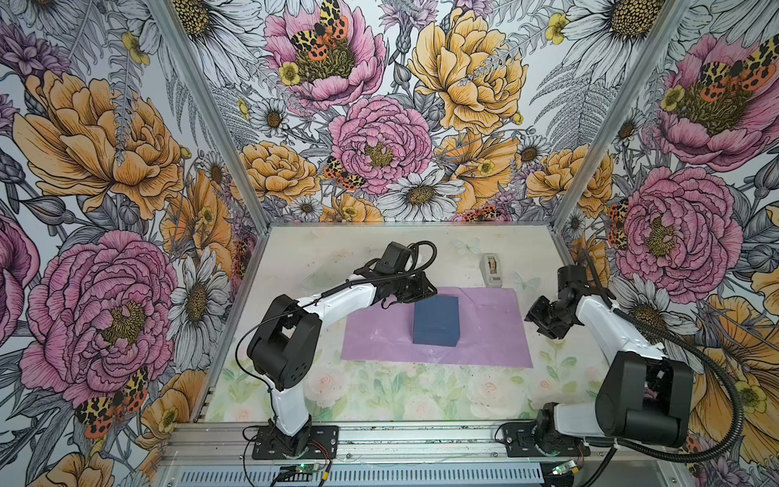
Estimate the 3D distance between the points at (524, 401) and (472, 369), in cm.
15.2
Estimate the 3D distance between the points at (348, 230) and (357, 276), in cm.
59.9
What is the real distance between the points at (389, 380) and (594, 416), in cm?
49.0
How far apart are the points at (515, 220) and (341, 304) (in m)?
0.968
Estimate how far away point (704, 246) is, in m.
0.684
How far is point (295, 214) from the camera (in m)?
1.263
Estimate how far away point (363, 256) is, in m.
1.148
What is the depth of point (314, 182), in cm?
113.6
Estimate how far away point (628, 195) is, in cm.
91.0
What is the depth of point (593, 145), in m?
1.020
